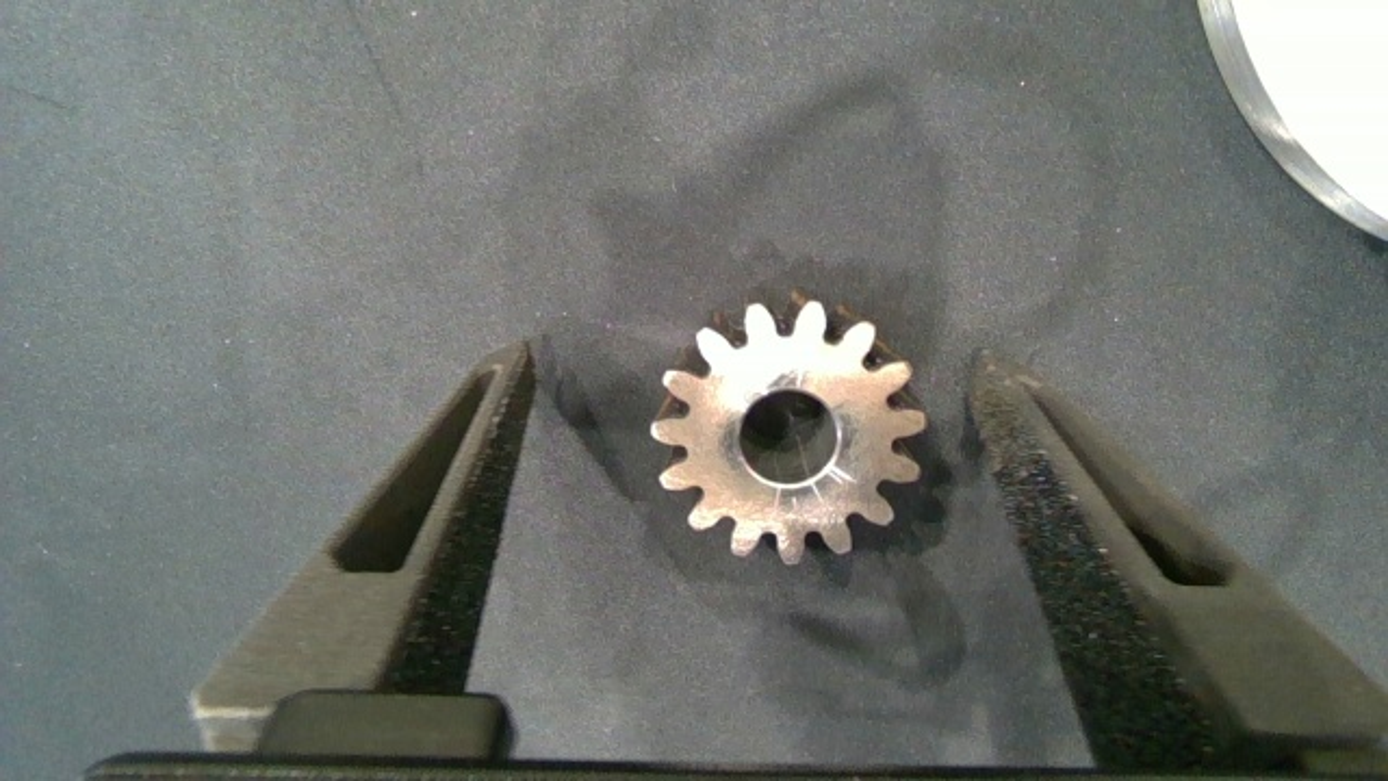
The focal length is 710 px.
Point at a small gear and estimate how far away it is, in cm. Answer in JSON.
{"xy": [792, 424], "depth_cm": 13.1}
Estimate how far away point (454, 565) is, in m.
0.081
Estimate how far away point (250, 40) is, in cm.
12.4
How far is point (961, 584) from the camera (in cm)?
13.9
